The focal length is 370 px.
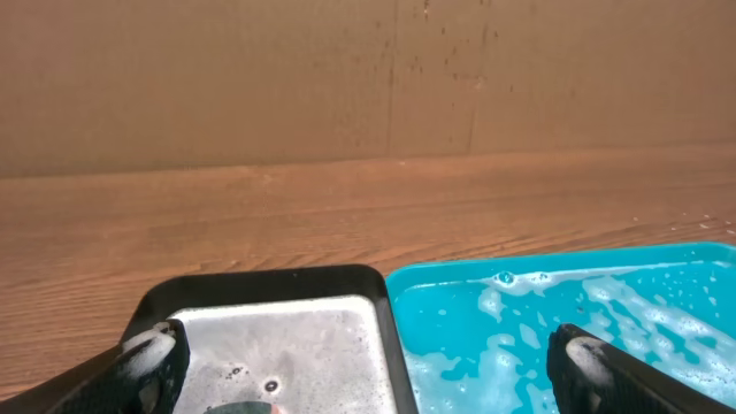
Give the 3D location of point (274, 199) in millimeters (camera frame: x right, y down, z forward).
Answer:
(-127, -11, 501)

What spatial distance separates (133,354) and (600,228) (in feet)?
1.651

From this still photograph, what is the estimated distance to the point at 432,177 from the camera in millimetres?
567

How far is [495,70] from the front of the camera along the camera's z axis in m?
0.595

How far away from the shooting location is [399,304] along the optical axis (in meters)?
0.333

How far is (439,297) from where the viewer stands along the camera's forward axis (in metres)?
0.342

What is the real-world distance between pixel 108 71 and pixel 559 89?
0.691 metres

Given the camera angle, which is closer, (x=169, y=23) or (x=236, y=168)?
(x=169, y=23)

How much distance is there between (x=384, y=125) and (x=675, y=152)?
0.544 m

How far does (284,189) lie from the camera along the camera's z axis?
1.731 ft

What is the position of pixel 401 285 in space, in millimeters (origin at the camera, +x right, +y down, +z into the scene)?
(30, 72, 348)

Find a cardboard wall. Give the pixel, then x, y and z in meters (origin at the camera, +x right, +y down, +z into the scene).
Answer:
(368, 81), at (-0.001, -0.194, 0.571)

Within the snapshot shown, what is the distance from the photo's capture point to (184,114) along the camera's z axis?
1.811ft

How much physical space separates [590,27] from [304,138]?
487 millimetres

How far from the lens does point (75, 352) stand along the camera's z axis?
11.26 inches

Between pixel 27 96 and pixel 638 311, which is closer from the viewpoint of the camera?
pixel 638 311

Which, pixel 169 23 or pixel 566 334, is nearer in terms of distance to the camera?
pixel 566 334

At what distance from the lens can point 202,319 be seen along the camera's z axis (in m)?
0.301
